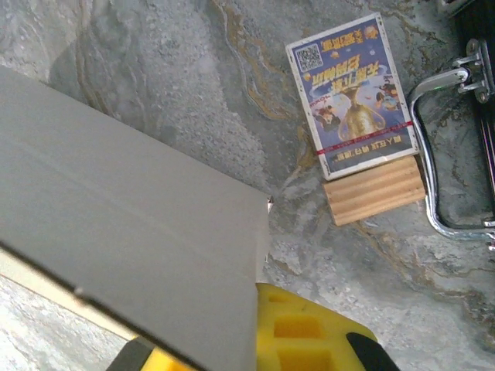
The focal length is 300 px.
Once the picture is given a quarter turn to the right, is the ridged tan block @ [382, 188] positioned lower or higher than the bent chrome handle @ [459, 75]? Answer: higher
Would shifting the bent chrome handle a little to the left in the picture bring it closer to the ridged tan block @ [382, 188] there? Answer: yes
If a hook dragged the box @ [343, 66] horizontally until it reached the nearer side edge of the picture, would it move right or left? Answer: right
